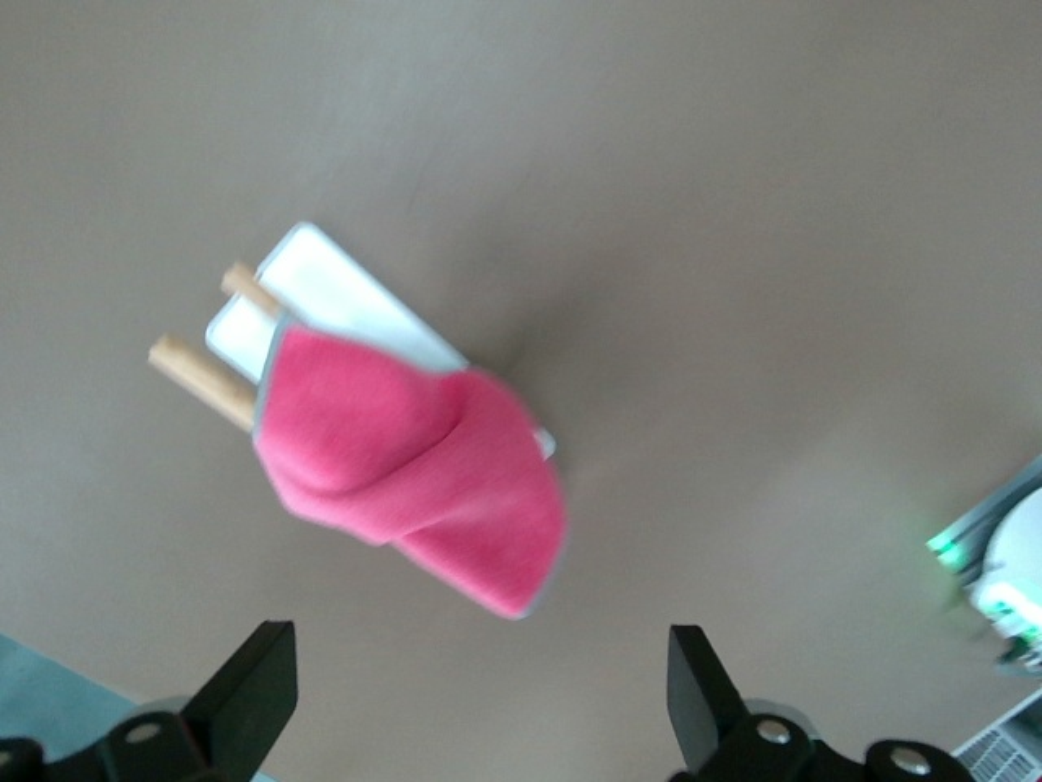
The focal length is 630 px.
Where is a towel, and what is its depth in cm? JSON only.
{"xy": [396, 455], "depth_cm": 33.1}
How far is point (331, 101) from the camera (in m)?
0.38
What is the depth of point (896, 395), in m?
0.51
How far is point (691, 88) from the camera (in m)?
0.41
